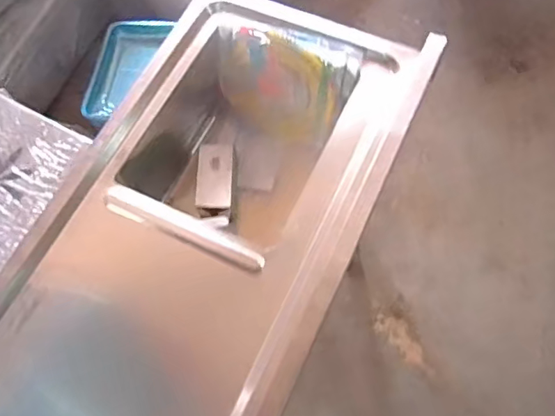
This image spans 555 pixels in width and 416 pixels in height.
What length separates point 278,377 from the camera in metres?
0.697

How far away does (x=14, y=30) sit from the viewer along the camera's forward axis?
5.523ft

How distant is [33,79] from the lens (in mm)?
1771

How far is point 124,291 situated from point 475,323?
1116mm

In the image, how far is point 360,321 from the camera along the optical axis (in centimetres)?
150.8

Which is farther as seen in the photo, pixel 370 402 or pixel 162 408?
pixel 370 402

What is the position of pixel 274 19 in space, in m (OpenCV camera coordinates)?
(-0.007, -0.363, 0.980)

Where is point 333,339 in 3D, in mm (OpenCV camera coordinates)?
(161, 380, 1480)

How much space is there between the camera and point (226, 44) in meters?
1.010

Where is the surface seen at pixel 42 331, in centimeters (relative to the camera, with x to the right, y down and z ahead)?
(-36.7, 19.3, 80.9)

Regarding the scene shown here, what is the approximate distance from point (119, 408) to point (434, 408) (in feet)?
2.964

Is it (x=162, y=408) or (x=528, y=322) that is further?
(x=528, y=322)

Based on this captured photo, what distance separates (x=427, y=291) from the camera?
62.95 inches

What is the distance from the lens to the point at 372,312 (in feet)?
4.990

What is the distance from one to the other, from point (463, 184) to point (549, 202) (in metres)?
0.258

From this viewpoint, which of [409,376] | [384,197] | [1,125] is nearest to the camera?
[1,125]

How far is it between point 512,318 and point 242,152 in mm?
999

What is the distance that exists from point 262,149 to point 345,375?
28.54 inches

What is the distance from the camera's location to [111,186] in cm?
88.4

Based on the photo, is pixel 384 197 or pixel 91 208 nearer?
pixel 91 208

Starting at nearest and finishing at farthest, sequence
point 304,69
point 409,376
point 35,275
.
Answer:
point 35,275 < point 304,69 < point 409,376

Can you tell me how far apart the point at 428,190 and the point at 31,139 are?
116.4cm

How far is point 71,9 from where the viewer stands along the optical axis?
1819 mm
